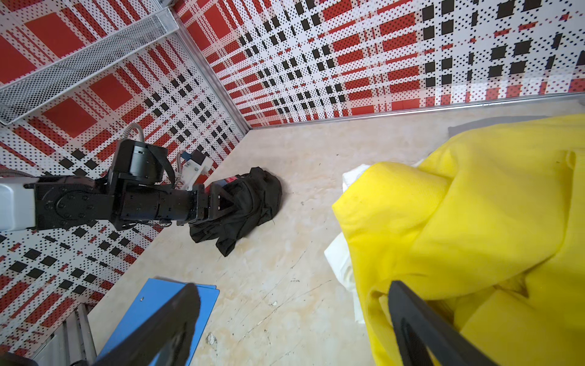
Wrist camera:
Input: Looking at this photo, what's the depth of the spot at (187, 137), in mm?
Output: Around 755 mm
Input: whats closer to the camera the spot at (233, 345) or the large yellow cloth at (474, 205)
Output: The large yellow cloth at (474, 205)
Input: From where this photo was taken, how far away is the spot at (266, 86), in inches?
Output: Around 28.1 in
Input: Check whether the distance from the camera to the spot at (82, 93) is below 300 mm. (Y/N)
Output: N
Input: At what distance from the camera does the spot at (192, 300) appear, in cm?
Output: Around 9.3 cm
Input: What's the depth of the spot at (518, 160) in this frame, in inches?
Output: Around 7.2 in
